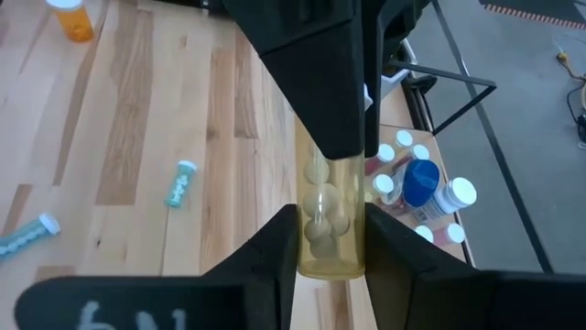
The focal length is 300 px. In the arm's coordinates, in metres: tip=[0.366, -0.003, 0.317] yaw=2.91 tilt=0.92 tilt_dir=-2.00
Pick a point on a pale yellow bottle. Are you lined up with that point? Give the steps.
Pale yellow bottle: at (330, 228)
Going straight down, the gripper lands at: (325, 216)
Offset right in the image ≈ -0.003 m
Offset up in the image ≈ -0.009 m
Image right, in the arm's axes = (cos(yaw), sin(yaw)) = (cos(2.91), sin(2.91)) = (-0.973, 0.230)
Image up, in the arm's axes = (-sin(yaw), cos(yaw)) = (-0.230, -0.973)
Move = offset right × image right + offset up × image up = -0.003 × (-0.973, 0.230) + (-0.009) × (-0.230, -0.973) = (0.005, 0.008) m
Goal = tip + move = (0.366, -0.003) + (0.005, 0.008) = (0.371, 0.005) m
Distance to move = √(0.005² + 0.008²) = 0.009 m
Lined up (within 0.02 m)? 0.009 < 0.02, so yes
